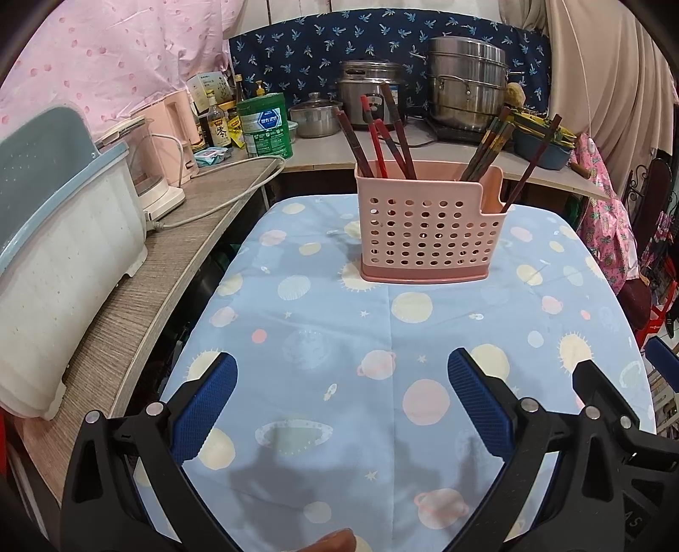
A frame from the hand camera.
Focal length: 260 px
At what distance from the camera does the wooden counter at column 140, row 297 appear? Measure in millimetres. 275 mm.
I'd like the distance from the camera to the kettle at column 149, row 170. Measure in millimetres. 484 mm.
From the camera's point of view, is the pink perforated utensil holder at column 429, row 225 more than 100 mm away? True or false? True.
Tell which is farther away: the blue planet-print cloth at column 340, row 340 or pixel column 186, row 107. Pixel column 186, row 107.
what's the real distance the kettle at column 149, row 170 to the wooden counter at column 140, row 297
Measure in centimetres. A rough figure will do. 42 cm.
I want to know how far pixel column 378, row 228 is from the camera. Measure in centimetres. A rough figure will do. 30 cm.
